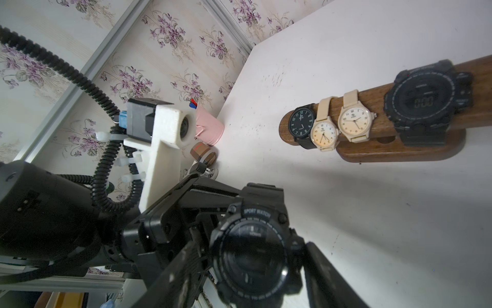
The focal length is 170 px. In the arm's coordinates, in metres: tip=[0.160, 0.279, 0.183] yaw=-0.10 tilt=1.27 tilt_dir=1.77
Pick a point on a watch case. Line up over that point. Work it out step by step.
Watch case: at (252, 253)
Spot straight below the gripper: (248, 251)
Error right in the picture ~ 0.005 m
Error up in the picture ~ -0.001 m
Picture right, in the arm's axes = (cos(yaw), sin(yaw)) = (cos(-0.10), sin(-0.10)) = (0.995, -0.100)
Picture up, in the arm's axes = (-sin(yaw), cos(yaw)) = (0.100, 0.995)
Move = error right * picture right + error up * picture up = 0.005 * (0.995, -0.100) + (-0.001) * (0.100, 0.995) = (0.005, -0.001) m
Target = tip + move = (0.160, 0.279) + (0.005, -0.001) = (0.165, 0.278) m
Length of the move = sqrt(0.005**2 + (-0.001)**2) = 0.005 m
Already lined up (within 0.02 m)? 0.005 < 0.02, so yes
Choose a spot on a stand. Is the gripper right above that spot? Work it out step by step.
Stand: at (372, 96)
Spot straight below the gripper: (248, 251)
Error right in the picture ~ 0.096 m
Error up in the picture ~ 0.146 m
Picture right, in the arm's axes = (cos(yaw), sin(yaw)) = (cos(-0.10), sin(-0.10)) = (0.995, -0.100)
Picture up, in the arm's axes = (-sin(yaw), cos(yaw)) = (0.100, 0.995)
Move = error right * picture right + error up * picture up = 0.096 * (0.995, -0.100) + 0.146 * (0.100, 0.995) = (0.110, 0.136) m
Target = tip + move = (0.160, 0.279) + (0.110, 0.136) = (0.270, 0.415) m
Length of the move = sqrt(0.110**2 + 0.136**2) = 0.175 m
Lined up (within 0.02 m)? 0.175 >= 0.02, so no
